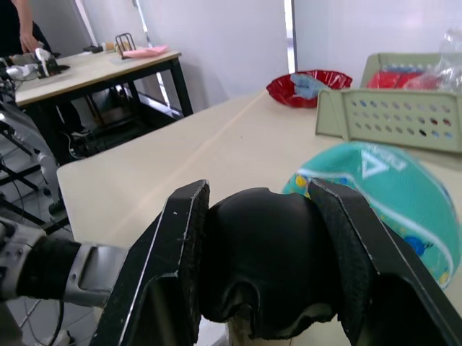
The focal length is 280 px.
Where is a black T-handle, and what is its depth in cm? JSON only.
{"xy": [255, 267], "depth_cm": 6.8}
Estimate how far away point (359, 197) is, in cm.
7.3
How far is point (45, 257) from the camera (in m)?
0.268
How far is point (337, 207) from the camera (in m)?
0.072
